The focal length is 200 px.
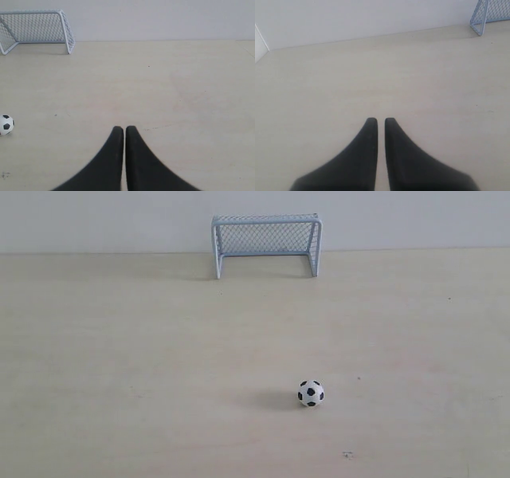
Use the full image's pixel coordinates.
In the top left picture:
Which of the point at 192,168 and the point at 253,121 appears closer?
the point at 192,168

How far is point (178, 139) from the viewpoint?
32.6 centimetres

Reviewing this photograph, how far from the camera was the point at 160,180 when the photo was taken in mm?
65

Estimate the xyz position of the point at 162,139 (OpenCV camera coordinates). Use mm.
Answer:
(60, 88, 327)

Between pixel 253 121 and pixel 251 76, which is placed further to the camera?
pixel 251 76

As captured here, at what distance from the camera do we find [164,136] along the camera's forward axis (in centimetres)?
33.3

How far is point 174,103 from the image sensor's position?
400 millimetres

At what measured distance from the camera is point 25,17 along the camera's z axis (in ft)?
1.93

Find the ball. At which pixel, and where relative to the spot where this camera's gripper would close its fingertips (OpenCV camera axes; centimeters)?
(6,125), offset (-19.8, 3.1, 20.5)

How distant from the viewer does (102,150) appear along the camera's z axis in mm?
86

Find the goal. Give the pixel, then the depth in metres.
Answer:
(37, 30), 0.619 metres

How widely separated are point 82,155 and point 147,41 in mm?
456

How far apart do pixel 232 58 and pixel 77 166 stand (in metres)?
0.49

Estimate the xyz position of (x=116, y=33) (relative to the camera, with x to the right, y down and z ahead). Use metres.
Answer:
(-0.035, -0.174, 0.643)

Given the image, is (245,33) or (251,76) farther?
(245,33)

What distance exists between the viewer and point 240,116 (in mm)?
367

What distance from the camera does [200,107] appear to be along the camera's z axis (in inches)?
15.31

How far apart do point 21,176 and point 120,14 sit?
19.49 inches

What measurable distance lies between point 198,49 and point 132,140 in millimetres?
564
